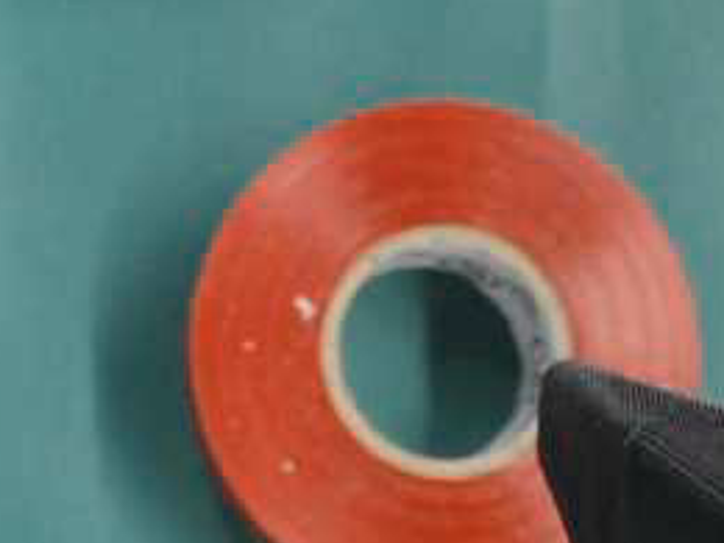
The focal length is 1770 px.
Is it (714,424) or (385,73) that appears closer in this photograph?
(714,424)

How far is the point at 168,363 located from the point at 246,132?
0.04 m

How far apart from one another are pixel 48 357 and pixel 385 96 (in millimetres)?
68

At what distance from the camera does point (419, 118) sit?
0.26 m

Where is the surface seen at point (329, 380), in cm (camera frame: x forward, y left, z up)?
(25.6, 0.5, -1.6)

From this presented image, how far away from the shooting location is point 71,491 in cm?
26.3

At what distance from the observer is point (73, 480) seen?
0.863 feet

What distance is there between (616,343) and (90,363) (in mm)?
78

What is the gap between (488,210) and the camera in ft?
0.86

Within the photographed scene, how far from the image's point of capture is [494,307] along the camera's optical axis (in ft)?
0.92

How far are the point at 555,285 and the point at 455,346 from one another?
0.072 feet

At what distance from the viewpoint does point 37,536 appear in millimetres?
260

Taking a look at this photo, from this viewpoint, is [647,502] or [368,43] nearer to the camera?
[647,502]

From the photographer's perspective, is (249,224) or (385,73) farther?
(385,73)

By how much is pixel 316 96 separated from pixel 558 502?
130 mm

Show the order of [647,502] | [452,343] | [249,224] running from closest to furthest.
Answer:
[647,502] → [249,224] → [452,343]

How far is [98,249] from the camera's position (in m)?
0.27

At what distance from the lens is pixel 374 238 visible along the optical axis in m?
0.26

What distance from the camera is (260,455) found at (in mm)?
252

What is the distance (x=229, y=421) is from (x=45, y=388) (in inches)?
1.25

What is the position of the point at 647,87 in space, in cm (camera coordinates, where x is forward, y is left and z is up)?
(29.1, -4.6, 2.9)

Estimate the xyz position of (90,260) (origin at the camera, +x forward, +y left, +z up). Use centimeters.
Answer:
(27.0, 4.2, 0.2)

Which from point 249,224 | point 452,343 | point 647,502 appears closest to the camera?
point 647,502
